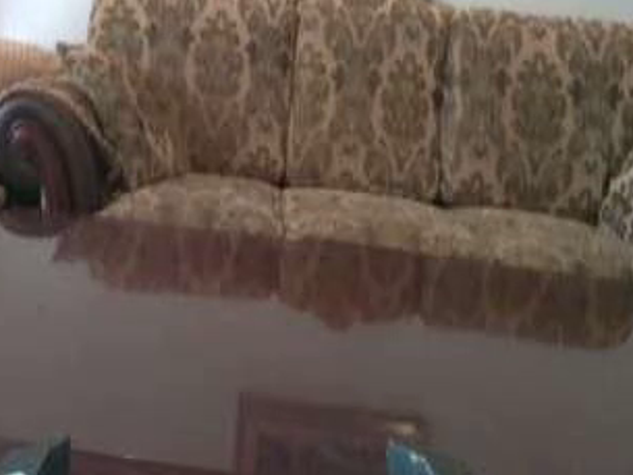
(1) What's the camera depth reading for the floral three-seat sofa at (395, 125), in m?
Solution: Approx. 2.47 metres
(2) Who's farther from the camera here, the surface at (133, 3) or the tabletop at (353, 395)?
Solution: The surface at (133, 3)
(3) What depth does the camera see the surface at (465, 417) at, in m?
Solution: Approx. 0.89 metres
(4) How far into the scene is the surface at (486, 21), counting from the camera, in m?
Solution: Approx. 2.52 metres
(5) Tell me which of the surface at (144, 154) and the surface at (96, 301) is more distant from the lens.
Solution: The surface at (144, 154)
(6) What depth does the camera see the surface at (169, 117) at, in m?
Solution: Approx. 2.37 metres
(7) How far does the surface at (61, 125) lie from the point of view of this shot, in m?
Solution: Approx. 1.82 metres
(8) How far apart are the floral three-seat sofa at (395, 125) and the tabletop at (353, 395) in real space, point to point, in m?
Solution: Approx. 1.66 metres
